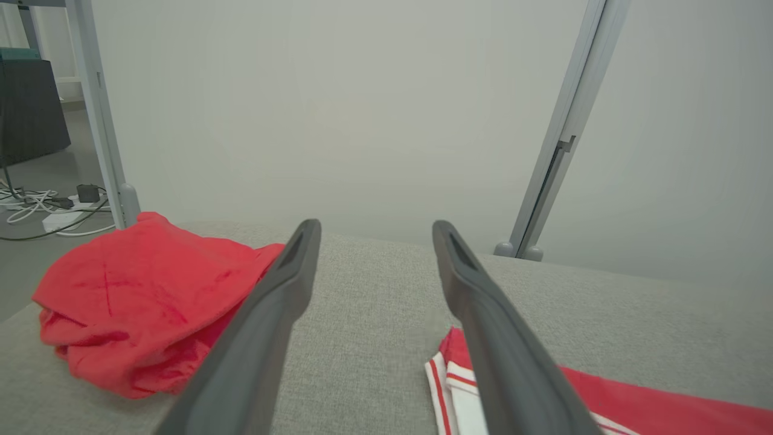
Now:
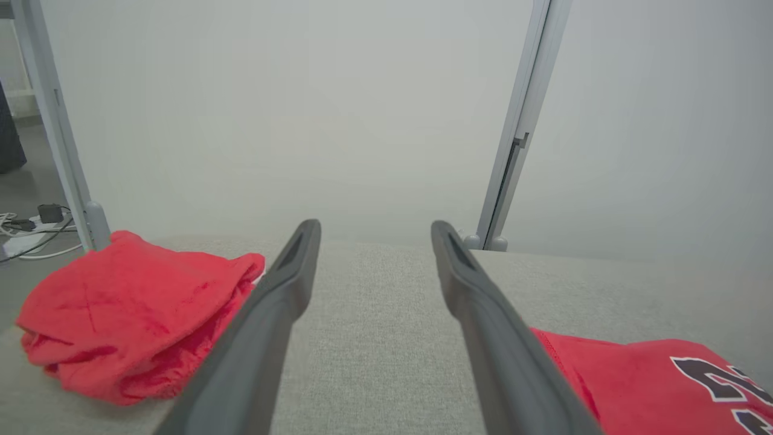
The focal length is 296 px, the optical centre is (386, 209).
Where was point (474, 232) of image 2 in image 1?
[507, 239]
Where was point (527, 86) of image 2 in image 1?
[577, 85]
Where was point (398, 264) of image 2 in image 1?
[430, 267]
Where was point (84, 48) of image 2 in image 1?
[128, 31]
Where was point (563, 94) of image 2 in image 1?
[616, 96]
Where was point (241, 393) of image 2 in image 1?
on the gripper
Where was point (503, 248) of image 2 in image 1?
[538, 257]
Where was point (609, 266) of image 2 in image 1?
[664, 286]
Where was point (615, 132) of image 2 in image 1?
[672, 139]
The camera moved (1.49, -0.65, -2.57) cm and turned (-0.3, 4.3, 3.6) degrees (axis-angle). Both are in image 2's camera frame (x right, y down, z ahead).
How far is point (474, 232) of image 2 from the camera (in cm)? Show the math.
Same point in image 1: (507, 239)
Lens distortion: small
With the camera's turn undone = (507, 239) rotated by (0.3, -4.3, -3.6) degrees = (483, 230)
Shift in x = 483 − 474 = 9 px, too small to triangulate
Estimated depth ≈ 75.0 cm
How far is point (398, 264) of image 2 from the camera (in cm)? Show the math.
Same point in image 1: (430, 267)
Lens distortion: small
With the camera's turn undone = (430, 267) rotated by (0.3, -4.3, -3.6) degrees = (411, 263)
Shift in x = 411 − 398 = 13 px
Pixels from centre = 411 − 386 = 25 px
Depth = (focal length × move right − pixels from centre × move ahead) ÷ shift = (296 × 1.49 − 25 × (-2.57)) ÷ 13 = (441.04 − (-64.25)) ÷ 13 = 505.29 ÷ 13 = 38.9 cm
